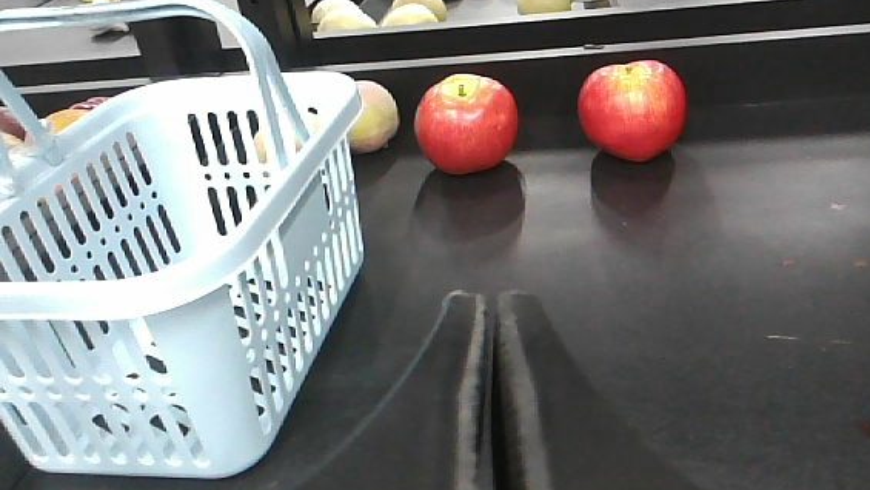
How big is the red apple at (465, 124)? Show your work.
Actual span: about 9.6 cm
Endpoints: (414, 124), (518, 124)
Span in pixels = 518 - 414 = 104 px
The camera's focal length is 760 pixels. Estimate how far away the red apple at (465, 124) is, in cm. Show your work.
Distance from the camera = focal length * actual span / span in pixels = 760 * 9.6 / 104 = 70.2 cm
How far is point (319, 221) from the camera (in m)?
0.50
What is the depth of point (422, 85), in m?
0.81
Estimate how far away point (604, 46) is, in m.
0.79
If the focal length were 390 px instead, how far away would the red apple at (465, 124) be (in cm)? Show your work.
Distance from the camera = focal length * actual span / span in pixels = 390 * 9.6 / 104 = 36.0 cm
